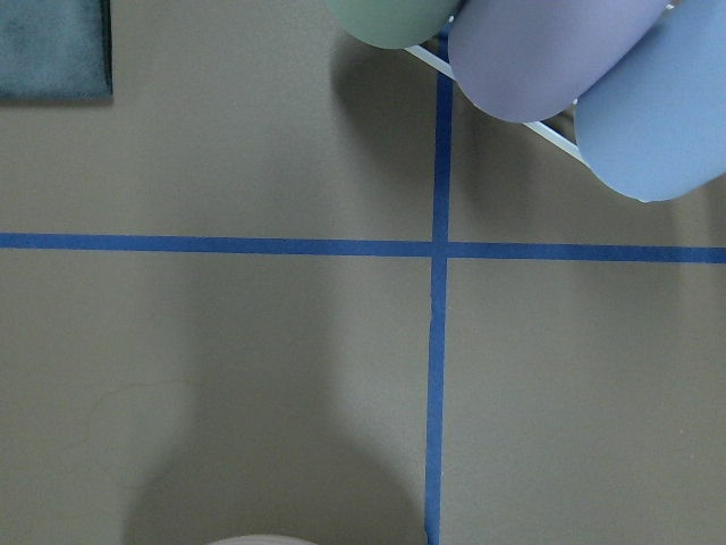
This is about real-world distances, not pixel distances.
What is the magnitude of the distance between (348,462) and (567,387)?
5.89 inches

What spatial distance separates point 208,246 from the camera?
1.130 ft

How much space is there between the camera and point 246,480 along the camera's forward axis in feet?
1.136

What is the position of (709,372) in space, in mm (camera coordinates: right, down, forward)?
(220, 65, 333)

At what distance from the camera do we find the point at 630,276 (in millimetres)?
334

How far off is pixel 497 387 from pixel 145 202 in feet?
0.851

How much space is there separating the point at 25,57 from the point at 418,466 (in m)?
0.367

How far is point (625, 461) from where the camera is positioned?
336 millimetres

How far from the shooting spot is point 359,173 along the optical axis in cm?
33.9

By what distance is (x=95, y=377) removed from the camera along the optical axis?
34.9 centimetres

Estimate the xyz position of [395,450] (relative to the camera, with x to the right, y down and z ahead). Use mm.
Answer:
(20, 117, 342)

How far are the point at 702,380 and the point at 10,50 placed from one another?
1.615ft

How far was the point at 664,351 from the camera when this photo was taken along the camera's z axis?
0.334 meters

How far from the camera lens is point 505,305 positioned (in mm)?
337

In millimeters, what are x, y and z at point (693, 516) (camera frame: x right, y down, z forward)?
(212, 158, 335)

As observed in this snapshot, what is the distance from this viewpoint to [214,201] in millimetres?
343

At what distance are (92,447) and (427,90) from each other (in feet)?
1.060

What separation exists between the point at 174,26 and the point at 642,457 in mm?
412
